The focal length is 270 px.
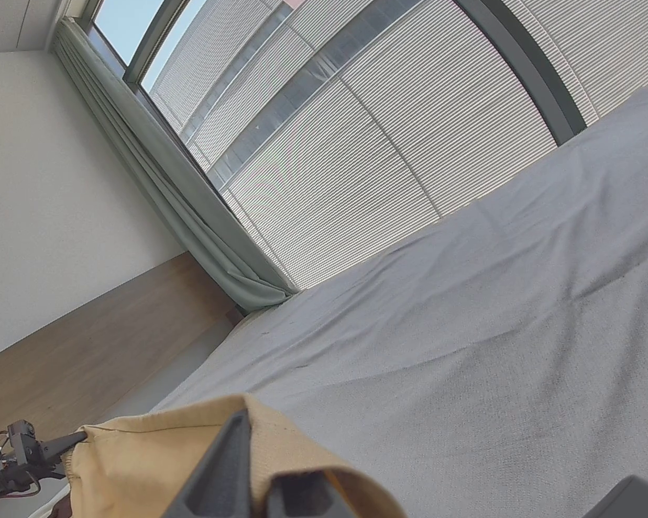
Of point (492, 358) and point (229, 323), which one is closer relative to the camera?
point (492, 358)

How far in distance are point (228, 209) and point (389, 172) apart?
0.735m

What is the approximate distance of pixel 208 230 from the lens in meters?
1.200

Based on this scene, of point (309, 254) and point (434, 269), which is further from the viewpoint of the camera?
point (309, 254)

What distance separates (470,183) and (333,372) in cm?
89.4

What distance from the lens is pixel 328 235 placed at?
1202 mm

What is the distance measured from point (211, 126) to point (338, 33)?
2.384ft

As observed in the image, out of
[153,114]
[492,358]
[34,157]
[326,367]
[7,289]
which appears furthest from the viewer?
[153,114]

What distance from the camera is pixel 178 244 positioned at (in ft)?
4.421

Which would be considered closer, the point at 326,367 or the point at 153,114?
the point at 326,367

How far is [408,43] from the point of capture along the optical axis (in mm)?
870

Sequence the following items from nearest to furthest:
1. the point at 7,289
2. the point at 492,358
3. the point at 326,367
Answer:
the point at 492,358 → the point at 326,367 → the point at 7,289

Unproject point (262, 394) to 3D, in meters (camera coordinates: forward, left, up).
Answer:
(0.511, 0.117, -0.279)

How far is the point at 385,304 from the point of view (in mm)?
599

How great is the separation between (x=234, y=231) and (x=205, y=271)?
1.021 ft

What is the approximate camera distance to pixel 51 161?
88.3 centimetres

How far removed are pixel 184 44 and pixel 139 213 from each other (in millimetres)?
961

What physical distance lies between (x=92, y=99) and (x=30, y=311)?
4.323 ft

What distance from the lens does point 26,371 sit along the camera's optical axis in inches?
19.52

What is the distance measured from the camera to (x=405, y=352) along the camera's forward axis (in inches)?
15.61

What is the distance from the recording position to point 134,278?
99.7 centimetres

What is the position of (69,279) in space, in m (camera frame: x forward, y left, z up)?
(0.790, 1.019, -0.079)

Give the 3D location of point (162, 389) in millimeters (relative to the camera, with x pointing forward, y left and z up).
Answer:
(882, 624, -530)
